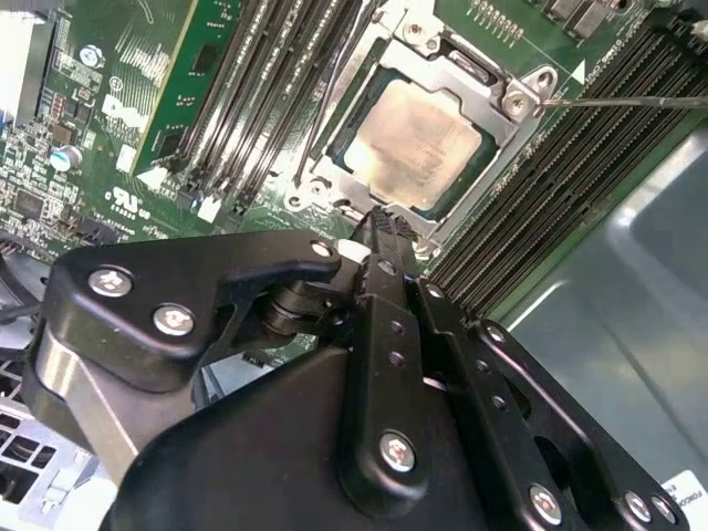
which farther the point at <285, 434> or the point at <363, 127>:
The point at <363, 127>.
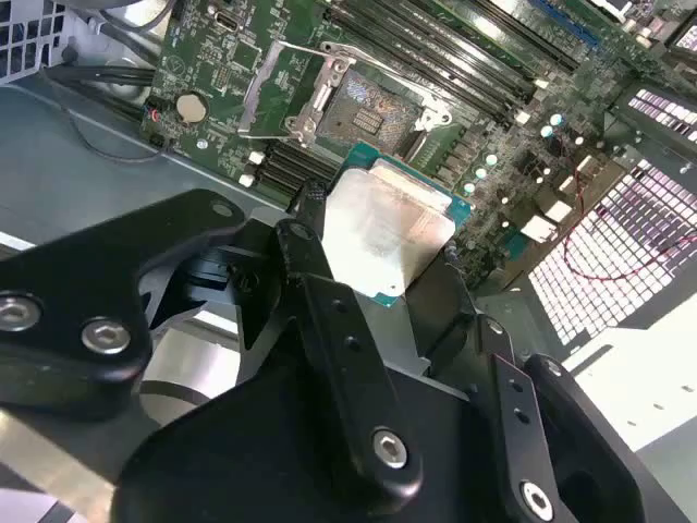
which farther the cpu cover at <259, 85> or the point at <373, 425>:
The cpu cover at <259, 85>.
